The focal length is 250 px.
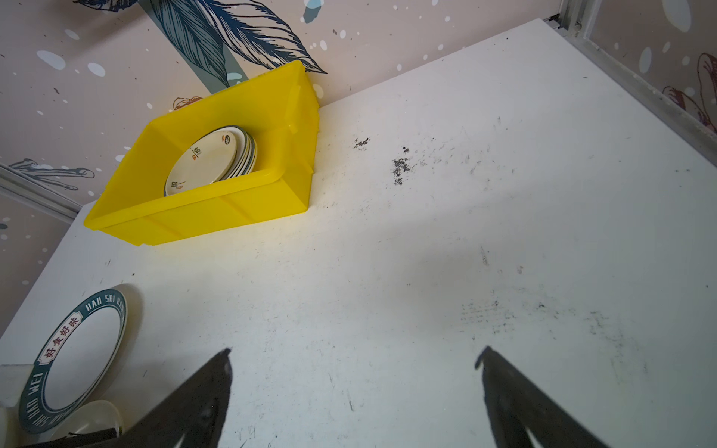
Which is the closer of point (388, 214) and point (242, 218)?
point (388, 214)

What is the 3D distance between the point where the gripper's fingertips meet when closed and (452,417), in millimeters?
176

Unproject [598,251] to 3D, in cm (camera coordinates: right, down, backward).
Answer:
(22.5, 2.8, -23.5)

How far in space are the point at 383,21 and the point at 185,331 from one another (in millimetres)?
548

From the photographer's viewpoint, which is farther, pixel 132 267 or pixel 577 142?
pixel 132 267

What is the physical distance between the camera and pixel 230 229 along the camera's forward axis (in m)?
0.423

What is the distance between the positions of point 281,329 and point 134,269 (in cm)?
35.0

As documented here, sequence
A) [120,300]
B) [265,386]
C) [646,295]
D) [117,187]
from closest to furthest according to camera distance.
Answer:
[646,295], [265,386], [120,300], [117,187]

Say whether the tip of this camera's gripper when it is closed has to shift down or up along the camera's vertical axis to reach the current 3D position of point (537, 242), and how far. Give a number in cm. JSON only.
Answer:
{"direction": "up", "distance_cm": 3.0}

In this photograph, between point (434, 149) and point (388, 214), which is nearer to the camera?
point (388, 214)

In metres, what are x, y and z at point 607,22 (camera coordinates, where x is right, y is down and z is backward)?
(0.378, -0.281, -0.381)

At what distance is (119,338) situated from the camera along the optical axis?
364 mm

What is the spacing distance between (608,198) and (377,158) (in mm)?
270

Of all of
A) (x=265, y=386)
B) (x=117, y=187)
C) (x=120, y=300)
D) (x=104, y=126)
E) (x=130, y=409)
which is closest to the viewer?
(x=265, y=386)

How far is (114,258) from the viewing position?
0.496m

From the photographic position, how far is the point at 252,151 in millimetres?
450

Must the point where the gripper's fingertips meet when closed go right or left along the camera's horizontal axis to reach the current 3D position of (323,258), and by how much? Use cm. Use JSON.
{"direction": "left", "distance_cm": 4.3}

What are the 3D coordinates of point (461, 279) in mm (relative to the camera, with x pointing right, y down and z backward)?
(109, 58, -263)

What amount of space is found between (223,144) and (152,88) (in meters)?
0.170

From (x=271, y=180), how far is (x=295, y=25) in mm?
290

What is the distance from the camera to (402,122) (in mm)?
411

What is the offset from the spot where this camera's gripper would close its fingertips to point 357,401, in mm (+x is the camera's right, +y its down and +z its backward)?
(1, 112, -146)

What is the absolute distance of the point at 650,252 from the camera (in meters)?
0.221

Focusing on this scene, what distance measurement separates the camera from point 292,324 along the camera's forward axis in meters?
0.300

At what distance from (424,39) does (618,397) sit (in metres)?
0.512

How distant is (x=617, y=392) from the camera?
0.614ft

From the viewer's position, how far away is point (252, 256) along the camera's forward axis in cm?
37.5
